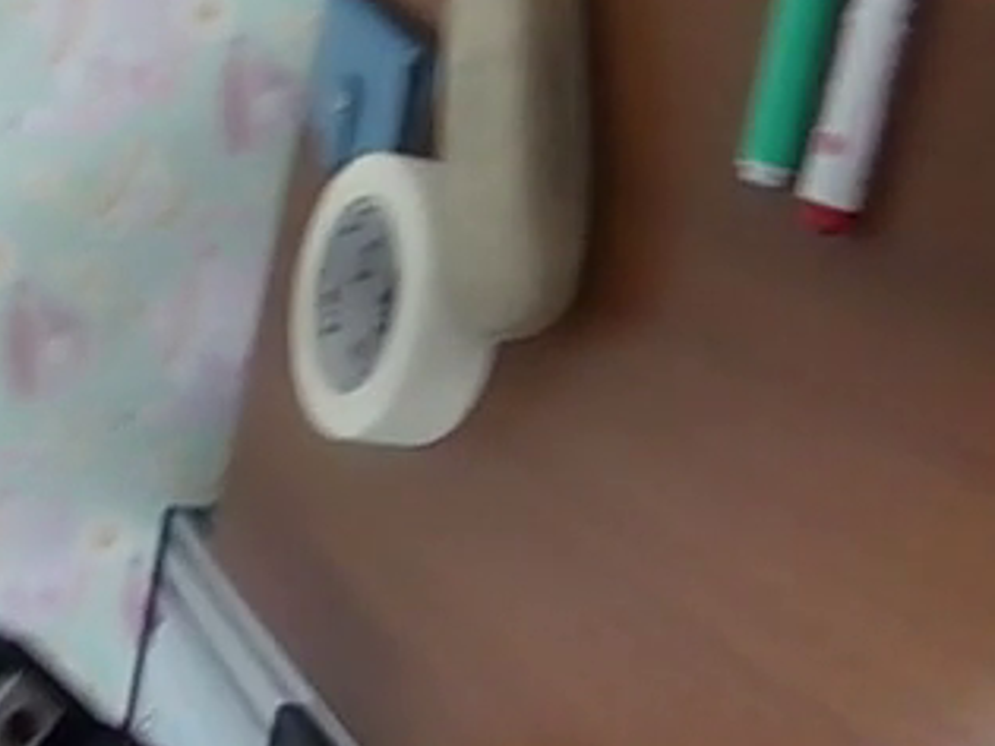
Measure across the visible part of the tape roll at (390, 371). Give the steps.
True size ≈ 11.3 cm
Edge pixels: (391, 156), (391, 444)
Size in pixels = 444 - 156 = 288 px
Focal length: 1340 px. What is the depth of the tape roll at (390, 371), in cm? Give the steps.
Distance from the camera = focal length * true size / size in pixels = 1340 * 11.3 / 288 = 52.6 cm
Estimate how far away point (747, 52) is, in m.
0.40
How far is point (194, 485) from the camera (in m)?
0.81
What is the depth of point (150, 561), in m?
0.82
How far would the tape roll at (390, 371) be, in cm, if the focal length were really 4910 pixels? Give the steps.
Distance from the camera = focal length * true size / size in pixels = 4910 * 11.3 / 288 = 192.6 cm
